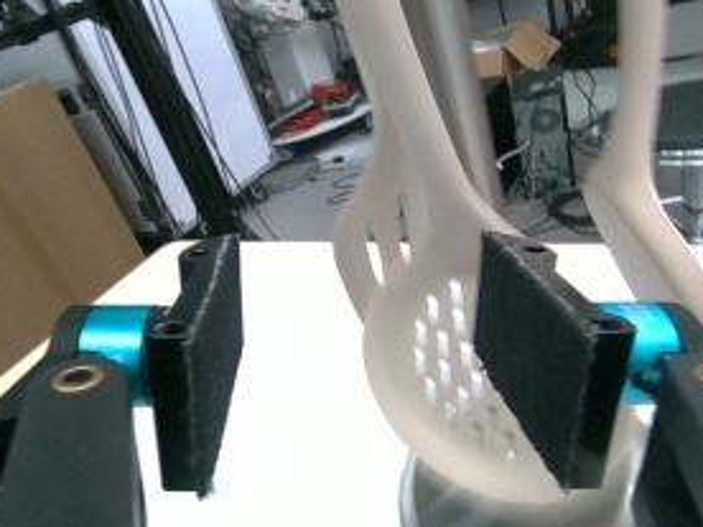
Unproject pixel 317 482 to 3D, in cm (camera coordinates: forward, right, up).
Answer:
(33.7, -2.2, -13.3)

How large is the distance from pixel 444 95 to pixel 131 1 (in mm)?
1381

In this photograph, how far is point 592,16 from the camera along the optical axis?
8.529 ft

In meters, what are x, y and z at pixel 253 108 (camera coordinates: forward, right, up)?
(2.529, -0.458, 0.721)

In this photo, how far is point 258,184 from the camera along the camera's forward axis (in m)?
2.666

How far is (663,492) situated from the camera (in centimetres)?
7.2

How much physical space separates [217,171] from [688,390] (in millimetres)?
1540

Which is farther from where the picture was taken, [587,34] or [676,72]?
[587,34]

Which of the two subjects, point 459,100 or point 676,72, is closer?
point 459,100

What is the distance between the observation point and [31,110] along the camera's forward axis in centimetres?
178.4

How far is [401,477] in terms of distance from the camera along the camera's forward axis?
0.322 metres

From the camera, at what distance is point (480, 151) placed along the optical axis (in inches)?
7.39

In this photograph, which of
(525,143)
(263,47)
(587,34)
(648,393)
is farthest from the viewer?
(263,47)

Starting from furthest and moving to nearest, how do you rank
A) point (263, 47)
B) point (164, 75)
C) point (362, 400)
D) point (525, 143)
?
point (263, 47)
point (525, 143)
point (164, 75)
point (362, 400)

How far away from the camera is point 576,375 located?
74 mm

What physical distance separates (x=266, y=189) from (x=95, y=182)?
0.859 meters

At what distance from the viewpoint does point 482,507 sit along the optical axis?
28.7 cm

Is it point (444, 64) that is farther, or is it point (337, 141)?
point (337, 141)

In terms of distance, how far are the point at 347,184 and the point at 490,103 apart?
815 mm

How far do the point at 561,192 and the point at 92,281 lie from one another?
5.362ft

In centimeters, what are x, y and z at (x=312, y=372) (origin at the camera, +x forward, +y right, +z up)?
(42.4, -3.1, -8.4)

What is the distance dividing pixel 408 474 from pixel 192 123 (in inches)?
51.87

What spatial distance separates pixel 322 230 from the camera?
2100mm
